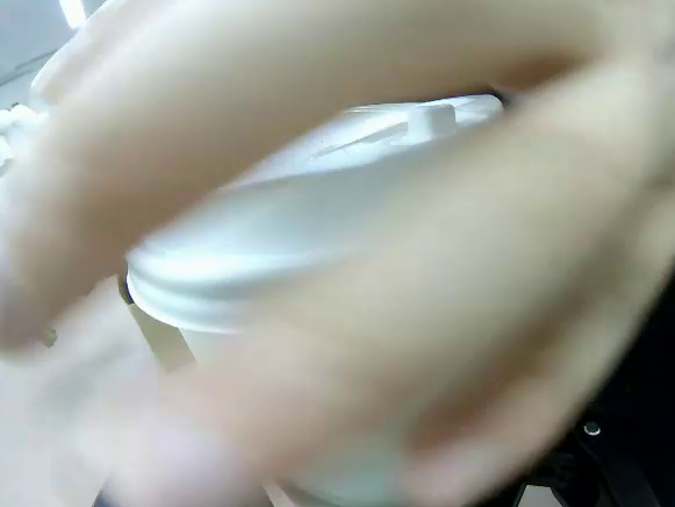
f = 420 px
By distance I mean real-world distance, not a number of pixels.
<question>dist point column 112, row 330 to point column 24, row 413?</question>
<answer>About 18 cm</answer>
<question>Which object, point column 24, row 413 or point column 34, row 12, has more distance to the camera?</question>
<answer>Point column 34, row 12</answer>
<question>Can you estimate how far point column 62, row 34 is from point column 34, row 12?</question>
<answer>About 111 cm</answer>
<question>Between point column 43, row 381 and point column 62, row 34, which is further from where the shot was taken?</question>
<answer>Point column 62, row 34</answer>
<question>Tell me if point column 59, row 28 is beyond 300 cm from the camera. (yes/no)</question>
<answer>Yes</answer>
